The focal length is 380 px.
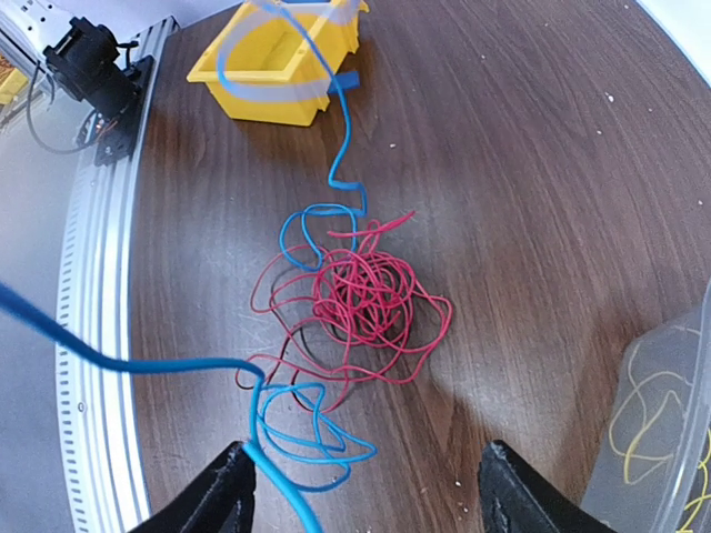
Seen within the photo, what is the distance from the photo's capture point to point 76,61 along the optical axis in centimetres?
30.3

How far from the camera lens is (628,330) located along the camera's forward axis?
0.782 ft

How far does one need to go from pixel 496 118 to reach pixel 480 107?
1.9 centimetres

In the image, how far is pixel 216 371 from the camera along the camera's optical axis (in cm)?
29.0

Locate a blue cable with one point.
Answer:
[347,134]

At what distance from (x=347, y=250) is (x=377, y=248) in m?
0.024

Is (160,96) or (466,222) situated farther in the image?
(160,96)

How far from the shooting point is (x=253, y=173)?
345 mm

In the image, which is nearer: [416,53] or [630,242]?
[630,242]

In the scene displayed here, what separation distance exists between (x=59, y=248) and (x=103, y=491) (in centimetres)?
30.0

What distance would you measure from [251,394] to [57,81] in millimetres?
429

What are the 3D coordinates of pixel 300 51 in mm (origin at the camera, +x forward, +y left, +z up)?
(284, 52, 181)

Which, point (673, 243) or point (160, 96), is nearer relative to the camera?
point (673, 243)

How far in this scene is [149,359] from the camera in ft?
1.003

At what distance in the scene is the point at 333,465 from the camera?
251 millimetres

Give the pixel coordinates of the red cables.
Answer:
(361, 300)

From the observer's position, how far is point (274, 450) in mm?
262

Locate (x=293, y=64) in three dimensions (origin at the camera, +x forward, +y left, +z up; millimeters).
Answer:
(278, 55, 164)

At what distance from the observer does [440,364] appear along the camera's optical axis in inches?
10.27
